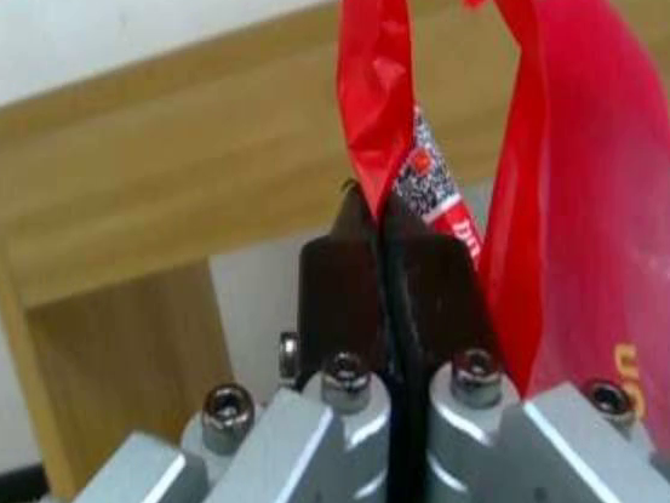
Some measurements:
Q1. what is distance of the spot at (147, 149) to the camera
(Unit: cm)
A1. 29.9 centimetres

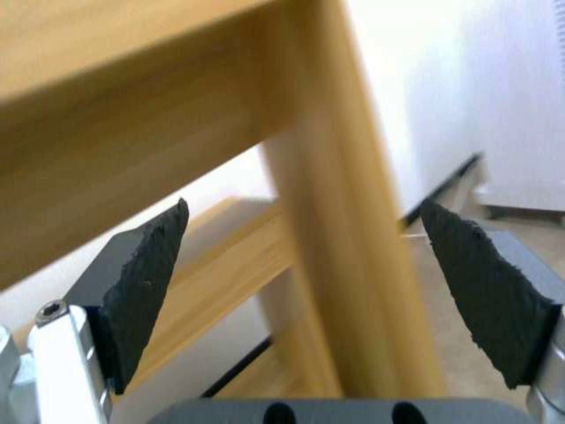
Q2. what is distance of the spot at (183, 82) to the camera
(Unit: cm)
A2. 42.2 centimetres

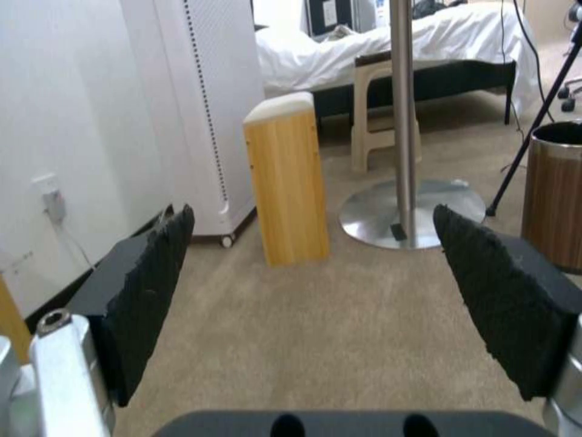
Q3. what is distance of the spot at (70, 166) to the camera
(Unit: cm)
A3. 115.5 centimetres

